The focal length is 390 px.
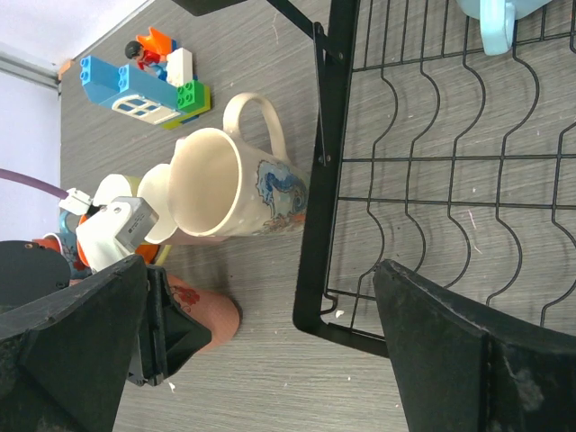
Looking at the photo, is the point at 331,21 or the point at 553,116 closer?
the point at 553,116

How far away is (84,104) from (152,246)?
0.403 m

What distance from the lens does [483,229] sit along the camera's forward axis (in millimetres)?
331

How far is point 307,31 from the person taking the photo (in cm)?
31.2

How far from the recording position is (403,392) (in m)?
0.121

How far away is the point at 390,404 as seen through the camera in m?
0.359

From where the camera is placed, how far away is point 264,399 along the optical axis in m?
0.436

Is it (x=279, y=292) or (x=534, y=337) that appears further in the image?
(x=279, y=292)

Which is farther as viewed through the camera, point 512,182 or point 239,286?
point 239,286

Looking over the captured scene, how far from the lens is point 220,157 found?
1.195 feet

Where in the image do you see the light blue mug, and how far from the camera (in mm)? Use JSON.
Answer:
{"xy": [497, 23], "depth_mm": 266}

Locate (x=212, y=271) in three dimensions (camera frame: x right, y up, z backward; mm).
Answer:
(-97, -71, -497)

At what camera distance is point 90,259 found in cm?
29.5

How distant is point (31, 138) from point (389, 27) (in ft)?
2.493

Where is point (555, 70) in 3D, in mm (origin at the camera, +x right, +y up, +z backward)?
(209, 113, -314)

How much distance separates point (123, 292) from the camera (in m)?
0.122

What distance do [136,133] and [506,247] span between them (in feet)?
1.777

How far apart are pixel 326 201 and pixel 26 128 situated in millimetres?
745
